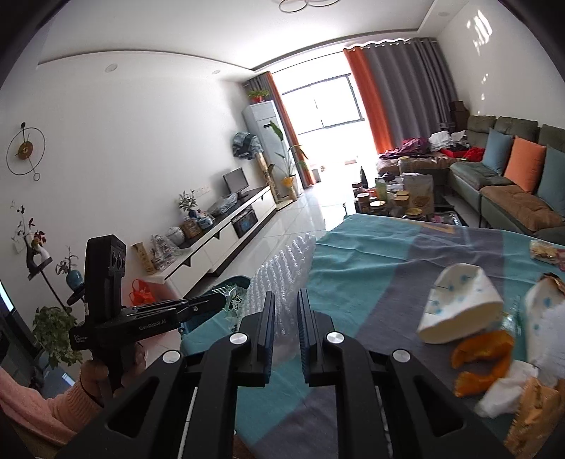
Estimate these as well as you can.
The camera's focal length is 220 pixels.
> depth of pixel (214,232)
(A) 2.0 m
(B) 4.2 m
A
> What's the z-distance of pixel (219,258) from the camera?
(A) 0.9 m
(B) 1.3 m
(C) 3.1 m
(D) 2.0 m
D
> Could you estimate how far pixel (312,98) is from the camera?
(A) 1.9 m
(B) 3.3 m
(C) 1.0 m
B
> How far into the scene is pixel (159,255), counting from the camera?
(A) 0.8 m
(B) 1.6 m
B
